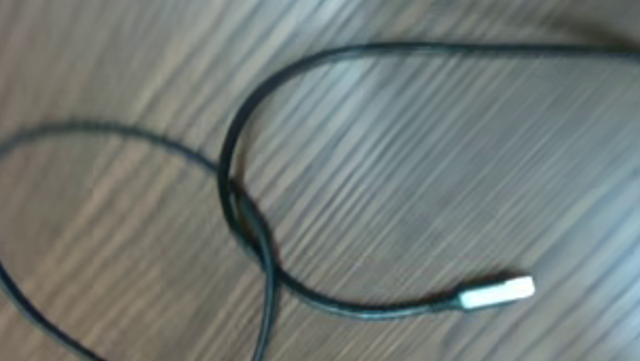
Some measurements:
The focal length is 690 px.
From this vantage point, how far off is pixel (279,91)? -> Roughly 27.8 cm
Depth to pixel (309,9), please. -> Roughly 26.4 cm
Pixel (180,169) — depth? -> Roughly 30.0 cm
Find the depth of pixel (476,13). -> Roughly 25.3 cm
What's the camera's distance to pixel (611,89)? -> Roughly 25.4 cm
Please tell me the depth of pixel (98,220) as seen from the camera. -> Roughly 31.7 cm
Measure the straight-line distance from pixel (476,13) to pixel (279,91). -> Roughly 8.3 cm
